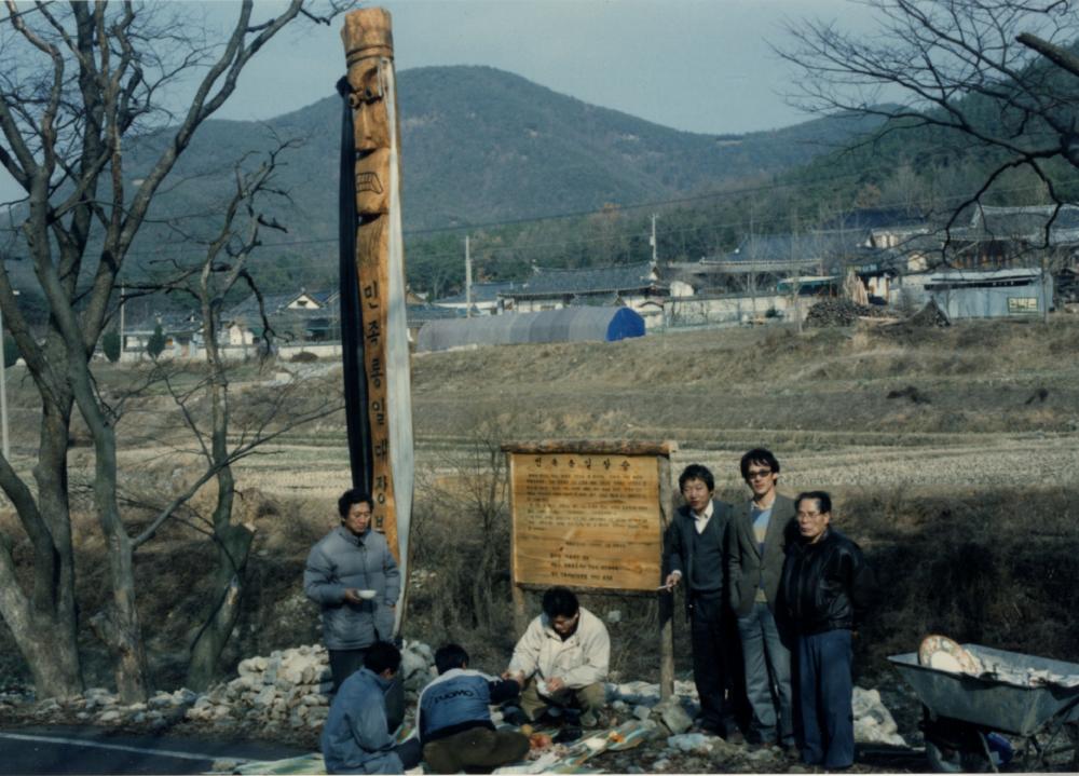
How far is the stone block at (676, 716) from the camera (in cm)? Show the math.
Endpoints: (662, 702), (685, 732)
Actual size ≈ 25.7 cm
Size in the image = √((685 - 662)² + (732 - 702)²) = 38 px
Focal length ≈ 1260 px
Distance from the camera = focal length · actual size / size in the image = 1260 · 25.7 / 38 = 852.2 cm
